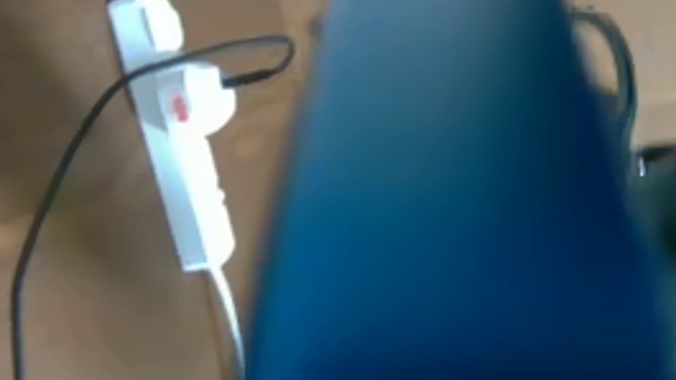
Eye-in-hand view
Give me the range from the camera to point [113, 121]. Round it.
58cm
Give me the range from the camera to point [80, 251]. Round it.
51cm
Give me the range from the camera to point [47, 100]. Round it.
51cm
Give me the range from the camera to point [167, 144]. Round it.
61cm
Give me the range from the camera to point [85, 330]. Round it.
50cm
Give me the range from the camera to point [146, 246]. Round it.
59cm
